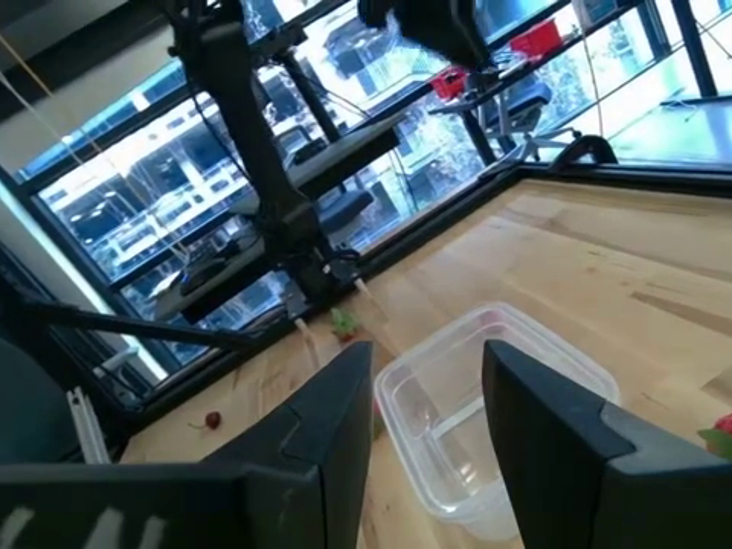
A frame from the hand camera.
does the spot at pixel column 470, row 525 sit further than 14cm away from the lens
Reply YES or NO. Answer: YES.
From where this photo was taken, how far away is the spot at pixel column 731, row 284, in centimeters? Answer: ~34.5cm.
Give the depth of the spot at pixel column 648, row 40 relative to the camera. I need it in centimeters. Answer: ~333.8cm.
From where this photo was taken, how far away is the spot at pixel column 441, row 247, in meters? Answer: ~0.728m.
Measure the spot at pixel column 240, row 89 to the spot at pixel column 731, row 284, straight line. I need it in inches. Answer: ~21.8in.
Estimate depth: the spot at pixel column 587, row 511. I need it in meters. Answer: ~0.060m.
